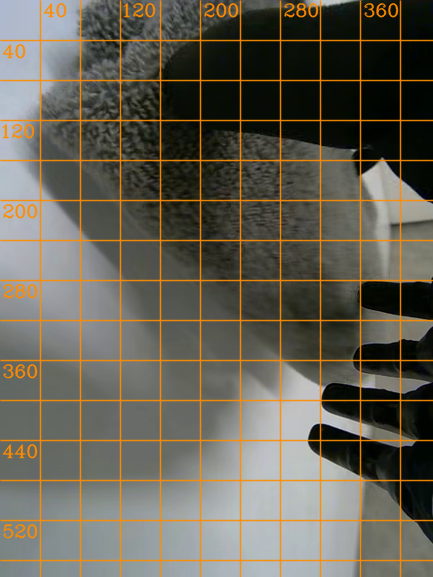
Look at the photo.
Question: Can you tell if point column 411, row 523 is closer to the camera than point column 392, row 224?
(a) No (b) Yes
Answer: b

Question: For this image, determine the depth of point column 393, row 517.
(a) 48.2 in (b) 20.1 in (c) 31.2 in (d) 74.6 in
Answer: b

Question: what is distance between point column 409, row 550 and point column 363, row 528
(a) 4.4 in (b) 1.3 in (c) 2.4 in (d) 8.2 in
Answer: c

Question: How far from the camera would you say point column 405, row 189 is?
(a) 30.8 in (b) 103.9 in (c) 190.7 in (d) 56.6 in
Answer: a

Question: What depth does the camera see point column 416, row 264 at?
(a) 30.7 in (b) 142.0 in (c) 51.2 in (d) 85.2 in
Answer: a

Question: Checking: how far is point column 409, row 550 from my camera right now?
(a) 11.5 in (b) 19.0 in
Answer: b

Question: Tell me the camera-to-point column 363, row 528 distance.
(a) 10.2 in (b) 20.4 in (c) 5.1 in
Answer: b

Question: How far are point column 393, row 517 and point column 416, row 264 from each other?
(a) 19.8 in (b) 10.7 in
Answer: a

